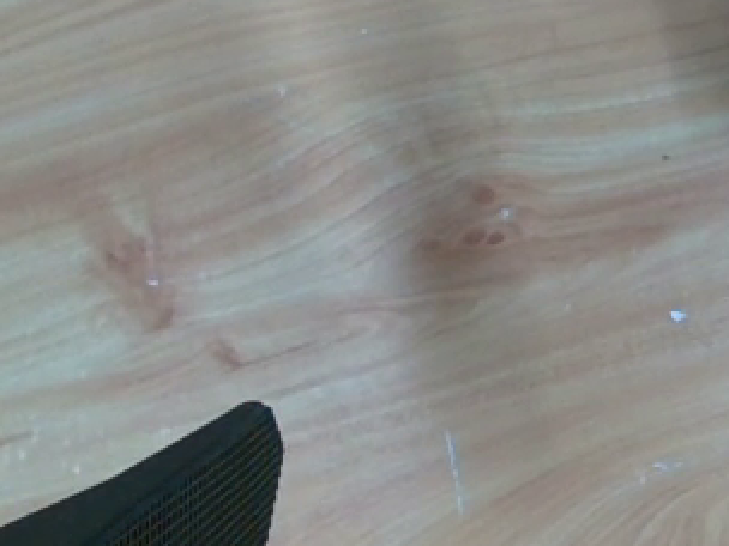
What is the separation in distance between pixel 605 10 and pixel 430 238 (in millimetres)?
71

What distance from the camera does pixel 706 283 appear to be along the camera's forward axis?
255 mm

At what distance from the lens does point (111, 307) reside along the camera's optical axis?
281mm

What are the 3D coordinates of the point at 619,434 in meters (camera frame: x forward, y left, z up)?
(0.263, -0.067, -0.042)

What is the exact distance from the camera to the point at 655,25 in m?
0.25

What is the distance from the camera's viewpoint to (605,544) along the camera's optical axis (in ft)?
0.88

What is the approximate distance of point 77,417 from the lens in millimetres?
286

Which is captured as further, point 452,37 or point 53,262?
point 53,262

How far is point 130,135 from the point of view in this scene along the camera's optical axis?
27.4cm

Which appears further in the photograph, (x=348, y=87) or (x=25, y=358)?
(x=25, y=358)

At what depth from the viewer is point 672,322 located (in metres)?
0.26

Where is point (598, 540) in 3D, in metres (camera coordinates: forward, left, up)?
(0.267, -0.062, -0.071)

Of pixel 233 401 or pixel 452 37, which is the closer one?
pixel 452 37

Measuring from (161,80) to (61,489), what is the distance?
0.11m

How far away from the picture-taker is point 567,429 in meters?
0.27

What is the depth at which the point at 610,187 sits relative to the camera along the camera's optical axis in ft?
0.84

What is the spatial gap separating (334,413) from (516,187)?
75 millimetres

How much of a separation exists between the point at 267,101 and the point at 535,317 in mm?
87

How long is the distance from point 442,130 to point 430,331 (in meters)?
0.05

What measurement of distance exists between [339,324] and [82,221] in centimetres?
7.0

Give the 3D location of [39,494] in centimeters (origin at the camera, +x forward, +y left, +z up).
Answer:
(29.0, 8.5, -5.9)
